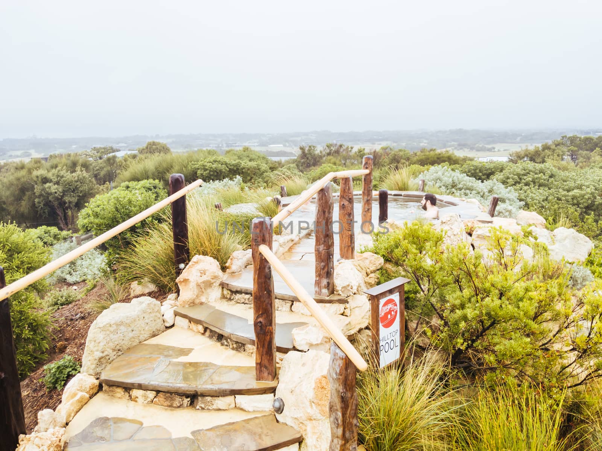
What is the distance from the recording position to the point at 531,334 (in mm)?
3334

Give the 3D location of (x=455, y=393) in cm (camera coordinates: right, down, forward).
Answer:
(135, 147, 342)

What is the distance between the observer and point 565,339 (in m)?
3.41

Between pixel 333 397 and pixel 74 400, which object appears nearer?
pixel 333 397

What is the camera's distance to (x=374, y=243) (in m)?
5.05

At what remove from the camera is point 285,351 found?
337 centimetres

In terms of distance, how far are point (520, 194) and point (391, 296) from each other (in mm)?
10986

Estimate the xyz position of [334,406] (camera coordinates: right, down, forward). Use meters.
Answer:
(0.21, 1.15, 2.48)

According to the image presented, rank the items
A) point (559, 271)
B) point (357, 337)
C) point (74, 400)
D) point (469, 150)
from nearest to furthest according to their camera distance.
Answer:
point (74, 400), point (357, 337), point (559, 271), point (469, 150)

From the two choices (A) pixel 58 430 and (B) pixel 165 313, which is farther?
(B) pixel 165 313

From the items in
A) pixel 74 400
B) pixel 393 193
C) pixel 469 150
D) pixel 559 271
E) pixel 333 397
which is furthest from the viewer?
pixel 469 150

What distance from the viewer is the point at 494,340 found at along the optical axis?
324cm

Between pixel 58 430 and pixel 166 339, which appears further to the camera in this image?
pixel 166 339

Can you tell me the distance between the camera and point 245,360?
3.51 metres

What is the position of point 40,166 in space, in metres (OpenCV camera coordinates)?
(-13.58, -3.07, 20.36)

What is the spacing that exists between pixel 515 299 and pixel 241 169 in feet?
46.3

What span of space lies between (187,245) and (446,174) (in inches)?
403

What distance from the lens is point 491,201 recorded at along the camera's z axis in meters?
8.87

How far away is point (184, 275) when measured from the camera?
436 centimetres

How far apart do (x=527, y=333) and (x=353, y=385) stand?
73.1 inches

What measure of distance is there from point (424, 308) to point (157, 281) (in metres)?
3.26

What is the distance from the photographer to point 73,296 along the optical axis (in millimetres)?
6996

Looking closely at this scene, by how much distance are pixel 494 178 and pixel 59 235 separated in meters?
15.3
